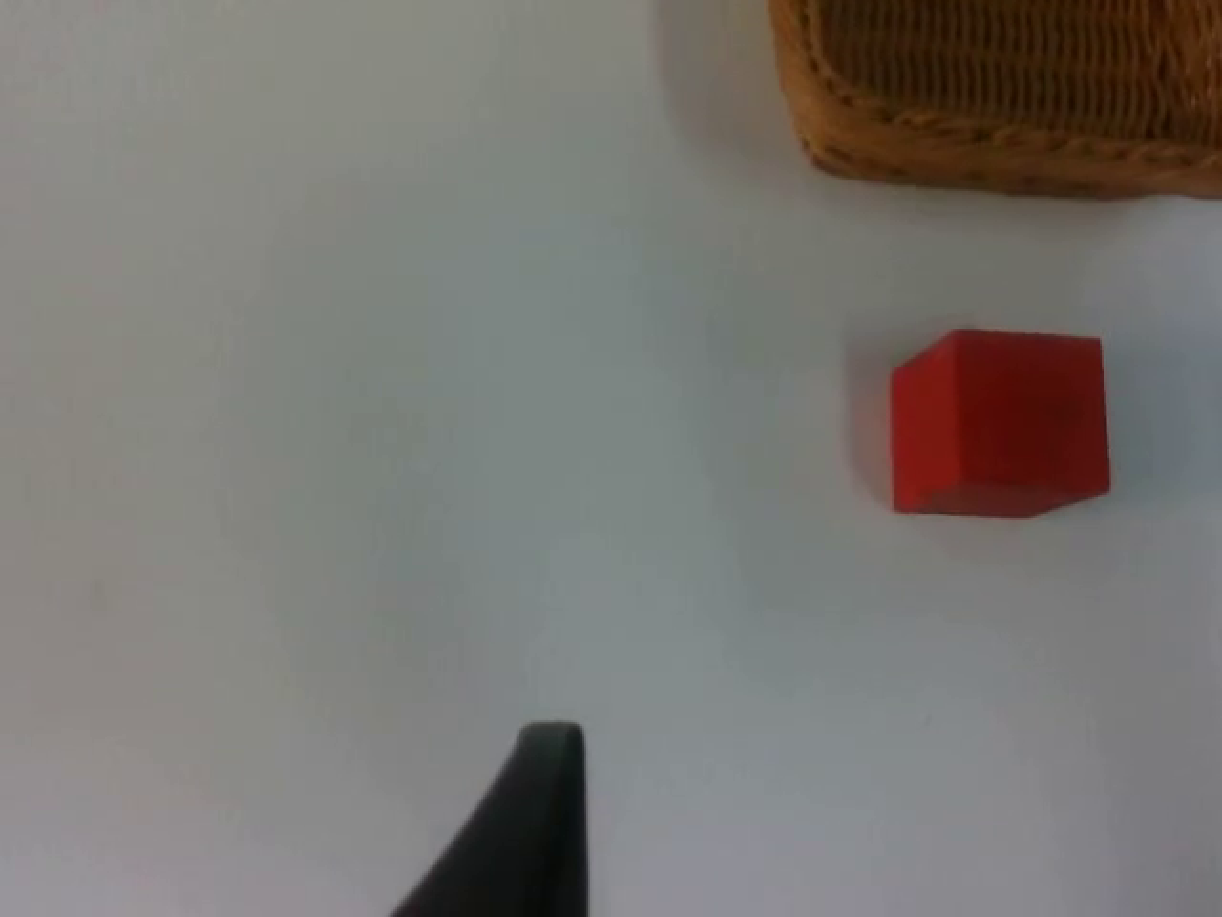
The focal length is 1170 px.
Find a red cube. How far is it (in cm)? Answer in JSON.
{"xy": [997, 423], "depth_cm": 34.8}
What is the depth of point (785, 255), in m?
0.404
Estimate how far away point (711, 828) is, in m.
0.357
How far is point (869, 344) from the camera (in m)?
0.402
